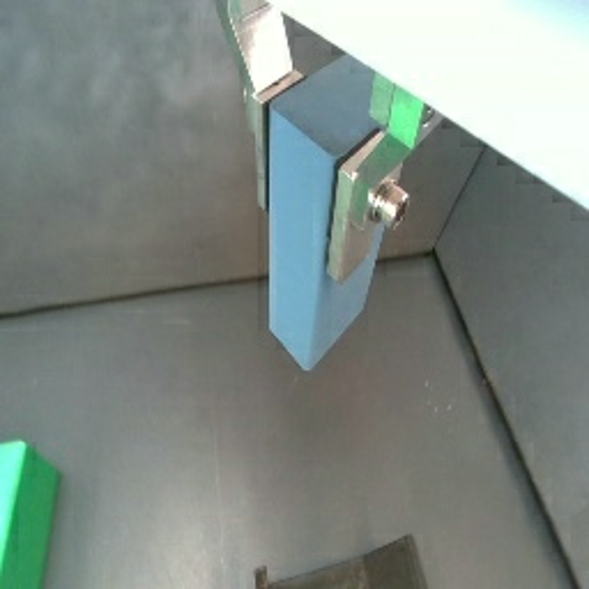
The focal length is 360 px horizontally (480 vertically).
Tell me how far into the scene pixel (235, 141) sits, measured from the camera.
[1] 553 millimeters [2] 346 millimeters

2

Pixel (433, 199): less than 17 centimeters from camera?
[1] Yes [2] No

2

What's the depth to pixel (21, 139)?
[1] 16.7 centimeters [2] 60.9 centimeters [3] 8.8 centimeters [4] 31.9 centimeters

4

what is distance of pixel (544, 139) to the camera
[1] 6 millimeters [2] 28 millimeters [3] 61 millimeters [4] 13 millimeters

3

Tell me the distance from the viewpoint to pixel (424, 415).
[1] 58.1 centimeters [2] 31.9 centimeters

2

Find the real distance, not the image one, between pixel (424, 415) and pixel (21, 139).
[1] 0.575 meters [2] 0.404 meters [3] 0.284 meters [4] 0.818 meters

2

